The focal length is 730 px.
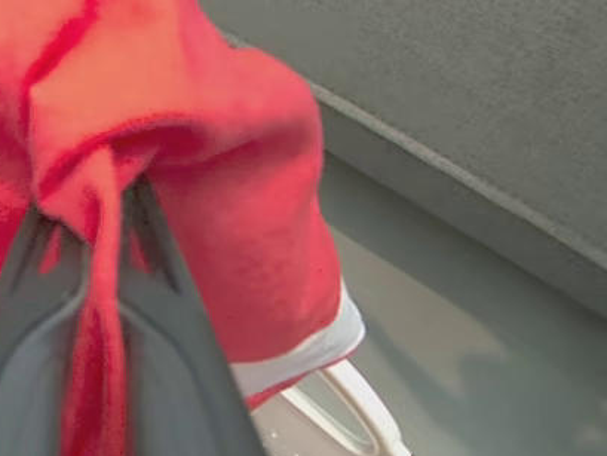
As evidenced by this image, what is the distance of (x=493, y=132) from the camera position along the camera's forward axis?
0.390m

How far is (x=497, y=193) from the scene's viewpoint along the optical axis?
42.0 centimetres

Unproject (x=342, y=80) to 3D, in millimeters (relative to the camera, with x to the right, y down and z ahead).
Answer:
(21, -79, 406)

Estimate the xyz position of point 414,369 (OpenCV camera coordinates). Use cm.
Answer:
(6.4, 8.4, 49.5)

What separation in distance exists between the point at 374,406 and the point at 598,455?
268mm

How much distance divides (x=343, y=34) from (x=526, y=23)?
84mm

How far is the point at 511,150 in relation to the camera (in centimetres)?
39.4

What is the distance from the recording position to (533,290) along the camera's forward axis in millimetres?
552

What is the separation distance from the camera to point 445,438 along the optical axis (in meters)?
0.482

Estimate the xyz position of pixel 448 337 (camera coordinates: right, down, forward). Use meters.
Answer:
(0.087, 0.067, 0.515)

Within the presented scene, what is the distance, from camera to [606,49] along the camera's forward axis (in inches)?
13.25

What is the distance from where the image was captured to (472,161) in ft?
1.345

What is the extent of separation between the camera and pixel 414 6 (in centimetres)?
35.5

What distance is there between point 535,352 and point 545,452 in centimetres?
6.1

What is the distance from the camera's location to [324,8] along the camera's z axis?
37.5cm
